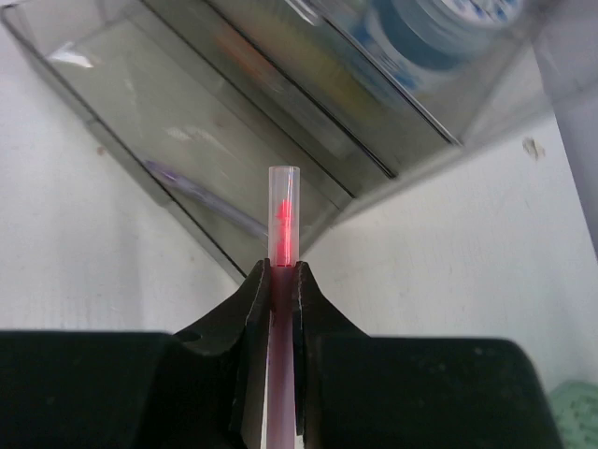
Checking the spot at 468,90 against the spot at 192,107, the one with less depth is the spot at 468,90.
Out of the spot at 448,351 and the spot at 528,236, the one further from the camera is the spot at 528,236.
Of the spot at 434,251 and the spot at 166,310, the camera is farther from the spot at 434,251.
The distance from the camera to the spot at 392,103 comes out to 17.7 cm.
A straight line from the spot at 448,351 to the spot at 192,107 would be 30.6 cm long.
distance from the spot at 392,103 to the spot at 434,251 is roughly 19.5 cm
